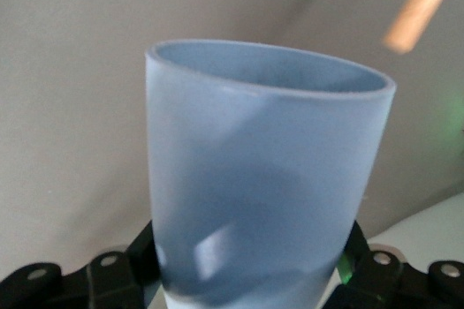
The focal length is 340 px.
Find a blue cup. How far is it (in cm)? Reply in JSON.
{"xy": [264, 133], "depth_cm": 8.2}
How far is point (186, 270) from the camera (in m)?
0.105
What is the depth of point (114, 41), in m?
0.502
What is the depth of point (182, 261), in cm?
10.6
